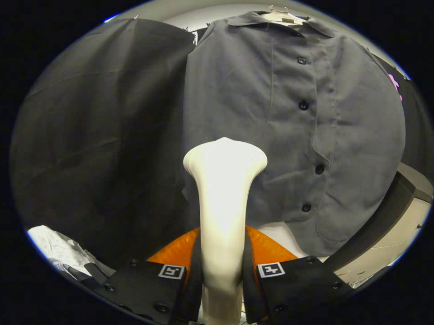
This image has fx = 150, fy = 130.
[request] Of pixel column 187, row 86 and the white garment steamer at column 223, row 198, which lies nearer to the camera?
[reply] The white garment steamer at column 223, row 198.
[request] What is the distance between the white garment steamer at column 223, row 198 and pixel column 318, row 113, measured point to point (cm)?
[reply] Approx. 18.3 centimetres.
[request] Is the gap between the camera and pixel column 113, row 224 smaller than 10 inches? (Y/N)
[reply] N.
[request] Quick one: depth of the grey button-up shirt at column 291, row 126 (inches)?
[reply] Approx. 7.2 inches.
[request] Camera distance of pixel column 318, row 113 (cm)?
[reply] Approx. 16.2 centimetres.
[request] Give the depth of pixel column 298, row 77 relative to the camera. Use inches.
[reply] Approx. 6.3 inches.
